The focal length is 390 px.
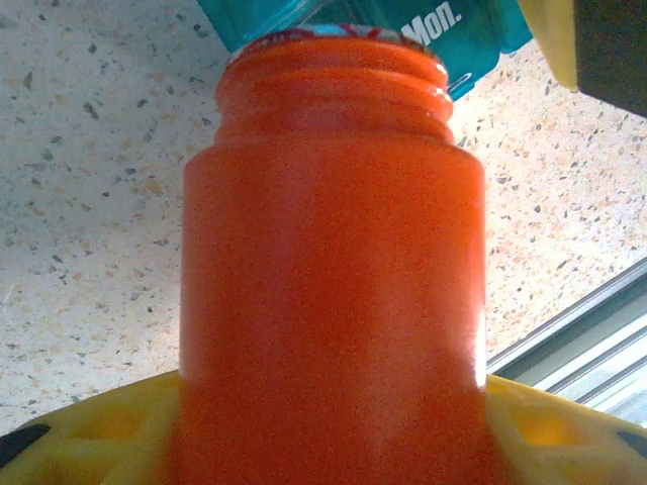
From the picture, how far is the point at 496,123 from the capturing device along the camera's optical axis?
0.137 metres

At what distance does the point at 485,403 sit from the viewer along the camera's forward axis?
0.067 metres

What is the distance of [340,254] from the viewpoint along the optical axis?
0.171 feet

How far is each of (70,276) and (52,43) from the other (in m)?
0.065

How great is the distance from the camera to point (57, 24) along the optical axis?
0.304 feet

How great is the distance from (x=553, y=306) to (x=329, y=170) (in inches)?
7.21

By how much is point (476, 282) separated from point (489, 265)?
11.6 centimetres

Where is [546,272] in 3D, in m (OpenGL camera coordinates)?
(0.102, -0.014, -0.179)

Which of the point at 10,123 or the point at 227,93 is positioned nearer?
the point at 227,93

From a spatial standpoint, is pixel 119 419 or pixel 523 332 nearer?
pixel 119 419

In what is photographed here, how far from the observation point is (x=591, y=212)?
0.169 meters

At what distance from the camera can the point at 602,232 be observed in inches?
6.96

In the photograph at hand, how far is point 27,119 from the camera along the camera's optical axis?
0.099m

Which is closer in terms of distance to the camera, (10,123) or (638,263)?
(10,123)

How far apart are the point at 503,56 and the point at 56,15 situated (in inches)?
4.97

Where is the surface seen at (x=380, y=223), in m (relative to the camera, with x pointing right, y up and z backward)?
(0.008, 0.002, -0.053)

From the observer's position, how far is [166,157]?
113mm
